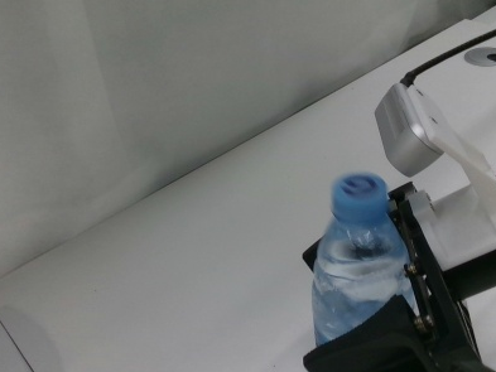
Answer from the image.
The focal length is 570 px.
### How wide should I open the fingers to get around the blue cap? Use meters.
Roughly 0.029 metres.

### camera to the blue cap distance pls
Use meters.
The camera is 0.300 metres from the blue cap.

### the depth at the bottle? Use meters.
Depth: 0.304 metres.

